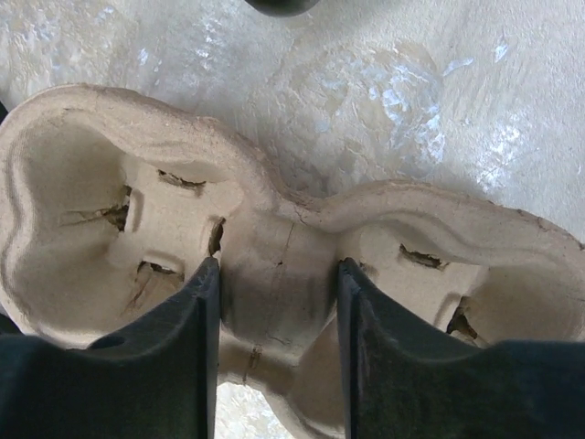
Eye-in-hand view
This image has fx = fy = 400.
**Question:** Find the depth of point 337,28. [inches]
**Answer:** 7 inches

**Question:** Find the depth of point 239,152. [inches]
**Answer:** 5 inches

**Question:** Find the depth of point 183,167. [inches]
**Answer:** 5 inches

